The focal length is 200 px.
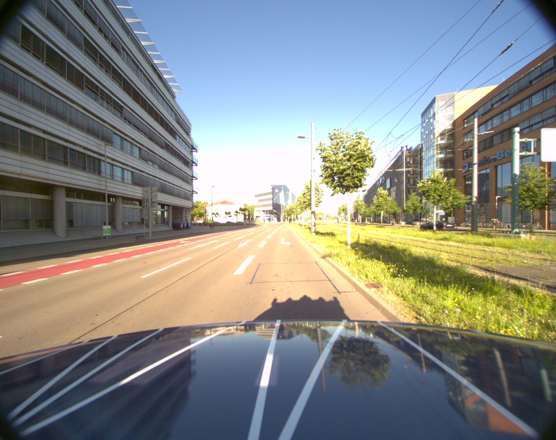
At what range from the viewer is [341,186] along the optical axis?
8.64 m

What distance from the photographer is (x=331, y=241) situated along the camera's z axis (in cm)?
1269

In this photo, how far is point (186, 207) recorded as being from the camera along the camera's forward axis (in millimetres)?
40758

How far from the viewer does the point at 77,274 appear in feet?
22.7

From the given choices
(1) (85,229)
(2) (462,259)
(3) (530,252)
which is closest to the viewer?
(2) (462,259)

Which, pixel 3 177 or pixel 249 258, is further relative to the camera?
pixel 3 177

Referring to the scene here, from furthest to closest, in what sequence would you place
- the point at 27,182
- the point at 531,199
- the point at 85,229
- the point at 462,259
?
the point at 531,199 → the point at 85,229 → the point at 27,182 → the point at 462,259

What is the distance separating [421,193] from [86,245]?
30086 mm

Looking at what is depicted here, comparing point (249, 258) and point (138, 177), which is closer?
point (249, 258)

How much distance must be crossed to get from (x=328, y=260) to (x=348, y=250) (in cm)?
201

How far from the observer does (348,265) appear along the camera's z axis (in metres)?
5.93

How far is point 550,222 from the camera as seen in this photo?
25.4 metres

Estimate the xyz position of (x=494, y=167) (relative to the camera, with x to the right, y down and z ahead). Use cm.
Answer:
(3645, -926, 3308)

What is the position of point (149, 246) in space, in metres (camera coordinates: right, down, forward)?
(-9.86, 1.83, 14.89)

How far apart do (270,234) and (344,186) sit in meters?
15.8

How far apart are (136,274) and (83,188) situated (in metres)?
15.3

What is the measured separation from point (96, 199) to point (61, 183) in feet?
15.8

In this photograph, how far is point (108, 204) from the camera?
65.2 ft

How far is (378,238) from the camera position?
59.2ft

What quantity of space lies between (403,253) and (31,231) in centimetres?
2305

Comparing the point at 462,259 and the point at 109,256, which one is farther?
the point at 109,256

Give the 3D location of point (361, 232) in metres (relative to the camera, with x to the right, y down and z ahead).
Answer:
(10.37, 1.28, 24.69)

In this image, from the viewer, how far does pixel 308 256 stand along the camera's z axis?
871cm
